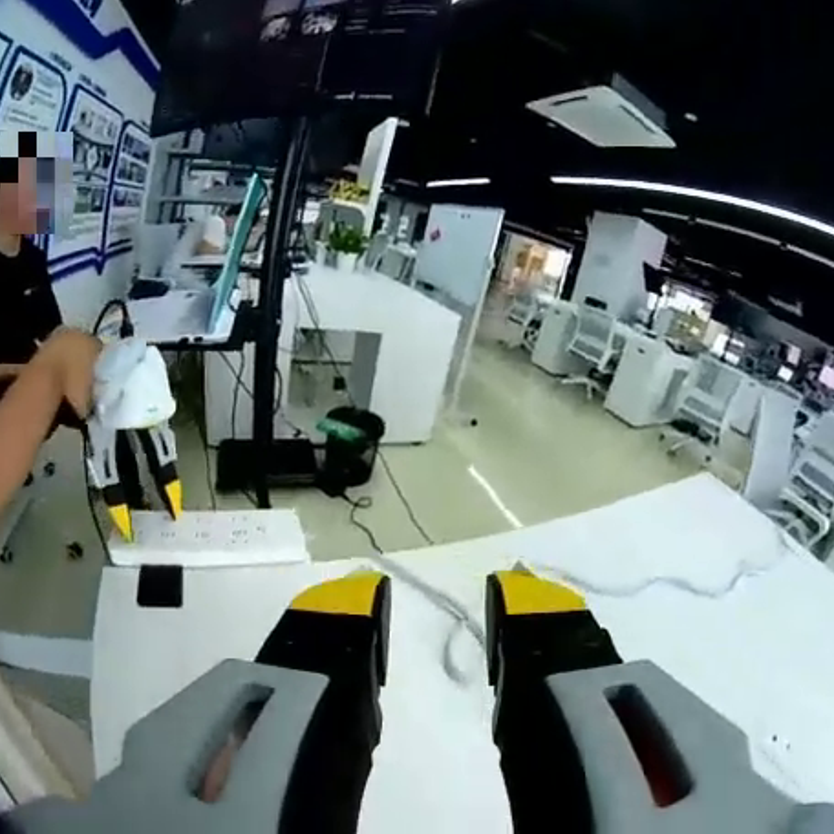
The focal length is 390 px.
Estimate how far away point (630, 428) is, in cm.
316.9
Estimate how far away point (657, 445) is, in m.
2.966
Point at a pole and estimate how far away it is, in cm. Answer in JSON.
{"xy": [286, 183], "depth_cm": 59.2}
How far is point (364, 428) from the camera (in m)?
1.647
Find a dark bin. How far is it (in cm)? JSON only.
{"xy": [348, 467], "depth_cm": 163.3}
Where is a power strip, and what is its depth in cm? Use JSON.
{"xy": [205, 540], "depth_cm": 32.8}
